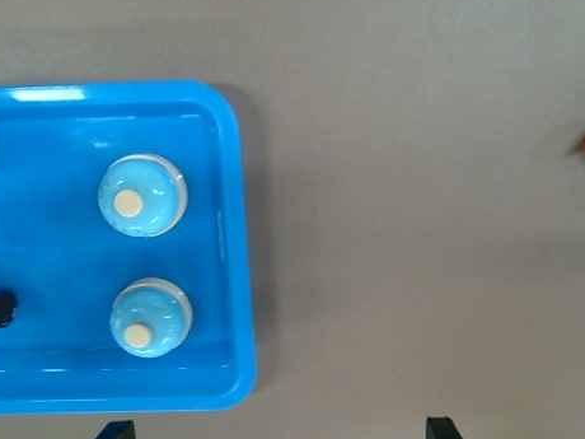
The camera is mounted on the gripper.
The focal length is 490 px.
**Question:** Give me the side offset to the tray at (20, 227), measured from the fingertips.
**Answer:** left: 22.5cm

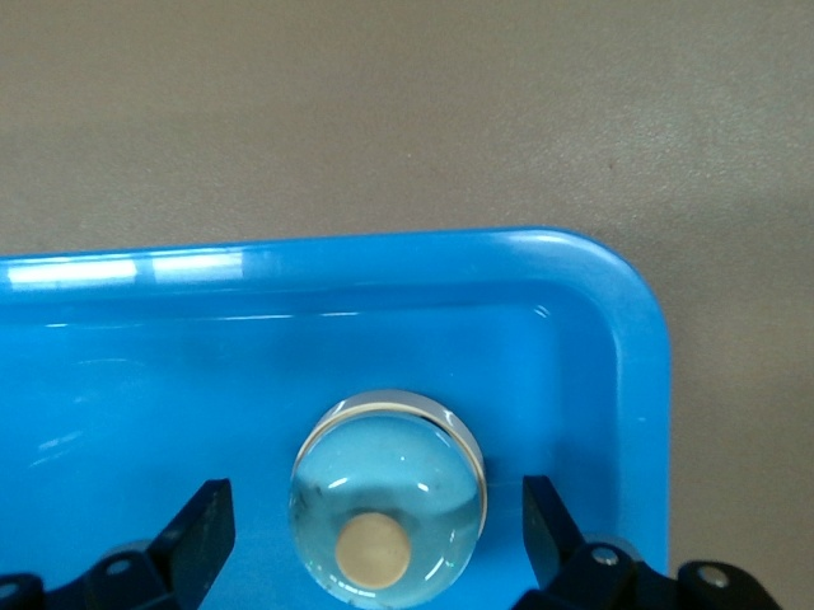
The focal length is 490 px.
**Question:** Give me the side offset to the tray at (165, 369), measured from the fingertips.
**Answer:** left: 7.6cm

